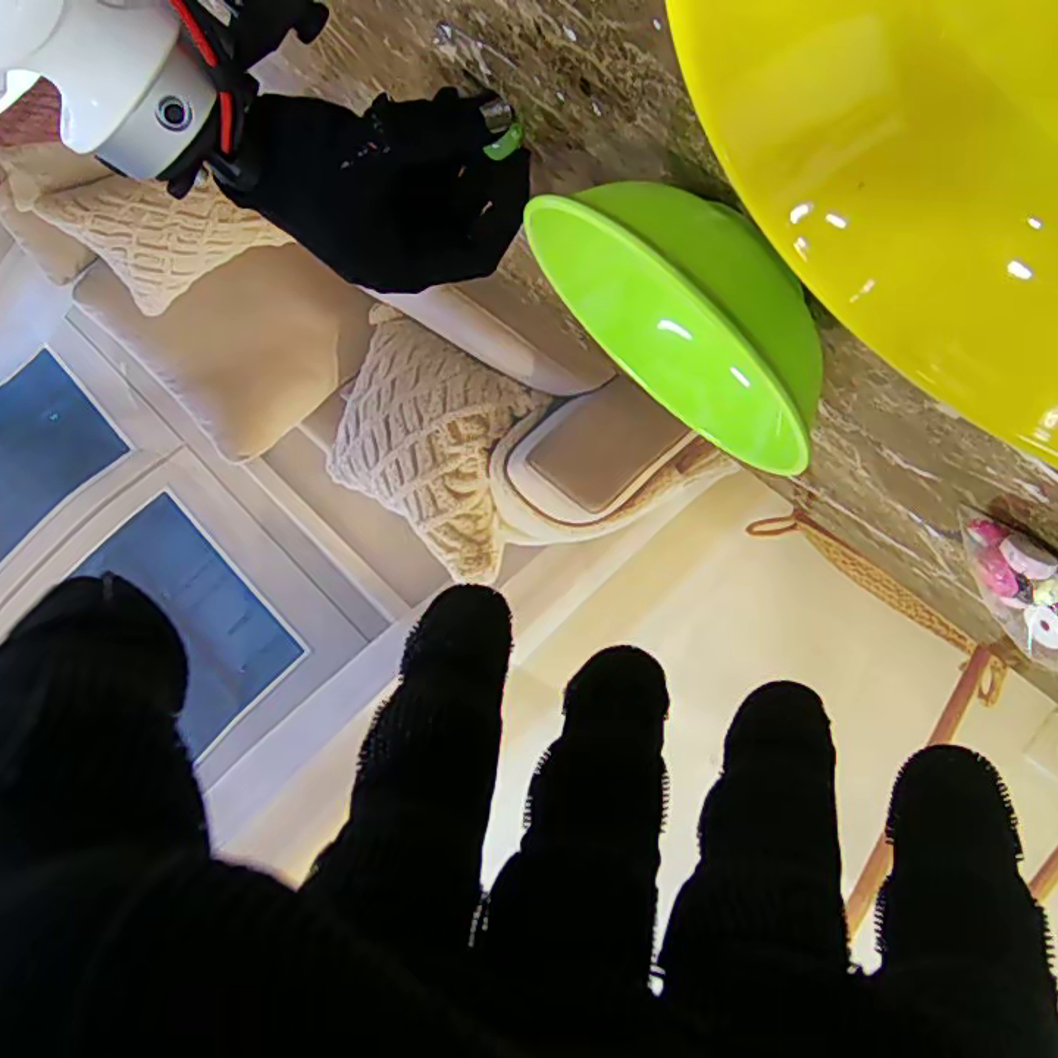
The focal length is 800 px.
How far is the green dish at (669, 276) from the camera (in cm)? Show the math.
True size ≈ 11.1 cm
Edges: (591, 189), (809, 433)
Size in the image = √((809 − 591)² + (433 − 189)²) = 327 px
Distance = focal length × true size ÷ size in the image = 800 × 11.1 ÷ 327 = 27.2 cm
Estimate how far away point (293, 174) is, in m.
0.34
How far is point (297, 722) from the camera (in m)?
0.59
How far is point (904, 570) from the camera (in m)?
0.49
